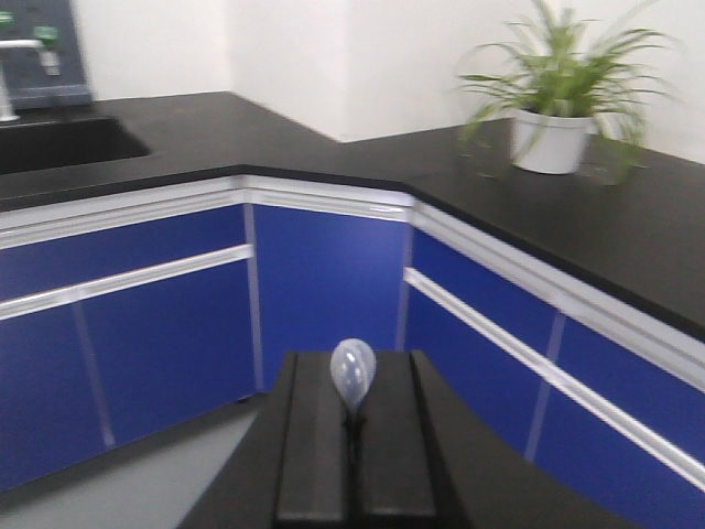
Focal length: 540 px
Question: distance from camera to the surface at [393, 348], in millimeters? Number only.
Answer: 1266

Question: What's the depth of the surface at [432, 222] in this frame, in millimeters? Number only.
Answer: 1089

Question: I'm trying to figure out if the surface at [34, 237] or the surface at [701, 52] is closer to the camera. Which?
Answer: surface at [34, 237]

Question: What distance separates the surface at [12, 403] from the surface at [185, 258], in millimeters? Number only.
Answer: 443

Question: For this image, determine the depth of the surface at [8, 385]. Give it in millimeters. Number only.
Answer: 1089

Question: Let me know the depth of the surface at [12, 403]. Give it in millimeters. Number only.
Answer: 1108

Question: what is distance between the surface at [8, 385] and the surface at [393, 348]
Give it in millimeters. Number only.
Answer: 801

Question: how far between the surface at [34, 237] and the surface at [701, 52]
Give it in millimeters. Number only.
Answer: 1468

